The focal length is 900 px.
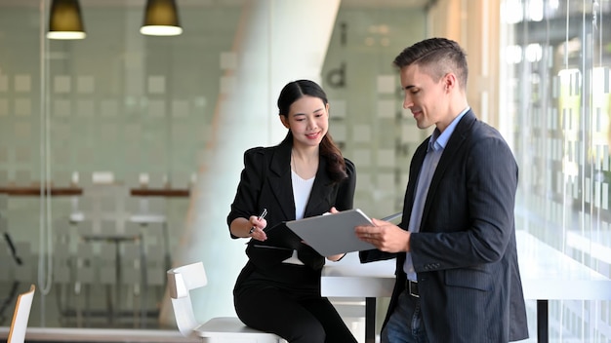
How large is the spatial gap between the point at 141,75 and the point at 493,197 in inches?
159

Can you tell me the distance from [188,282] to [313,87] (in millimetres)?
869

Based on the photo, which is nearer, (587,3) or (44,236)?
(587,3)

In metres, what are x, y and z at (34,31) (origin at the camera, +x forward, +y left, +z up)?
(6.09, 1.84, 0.95)

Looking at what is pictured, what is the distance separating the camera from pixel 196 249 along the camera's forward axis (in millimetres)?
6074

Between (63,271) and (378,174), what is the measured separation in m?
2.25

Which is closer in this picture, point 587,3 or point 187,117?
point 587,3

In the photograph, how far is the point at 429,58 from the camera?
99.6 inches

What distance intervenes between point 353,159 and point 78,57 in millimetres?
1984

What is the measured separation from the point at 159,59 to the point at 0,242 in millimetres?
1699

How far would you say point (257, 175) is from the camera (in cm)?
340

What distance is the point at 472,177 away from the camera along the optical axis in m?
2.42

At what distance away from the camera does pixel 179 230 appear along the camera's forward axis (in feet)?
20.0

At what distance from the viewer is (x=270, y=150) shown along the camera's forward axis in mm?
3436

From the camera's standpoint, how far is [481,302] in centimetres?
246

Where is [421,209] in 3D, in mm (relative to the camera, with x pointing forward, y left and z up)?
(2639, -339, -110)

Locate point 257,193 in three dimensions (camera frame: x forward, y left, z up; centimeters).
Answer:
(341, 18, -8)

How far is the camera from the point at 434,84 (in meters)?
2.54

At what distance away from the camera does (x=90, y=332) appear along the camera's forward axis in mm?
6164

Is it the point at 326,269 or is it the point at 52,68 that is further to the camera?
the point at 52,68

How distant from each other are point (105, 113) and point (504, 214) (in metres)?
4.16
